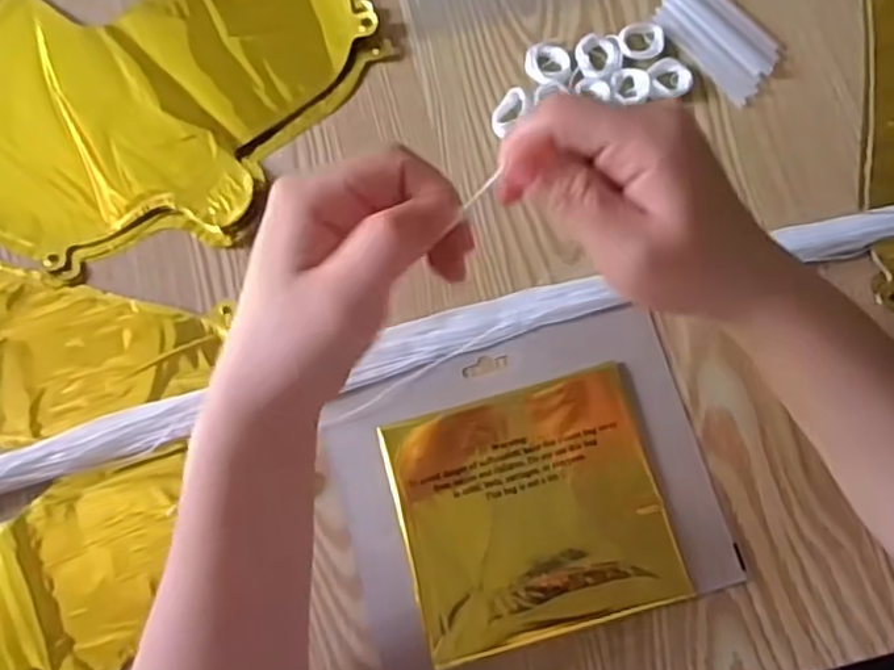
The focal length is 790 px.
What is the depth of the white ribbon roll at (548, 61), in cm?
47.0
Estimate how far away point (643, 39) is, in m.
0.467
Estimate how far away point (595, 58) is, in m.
0.464
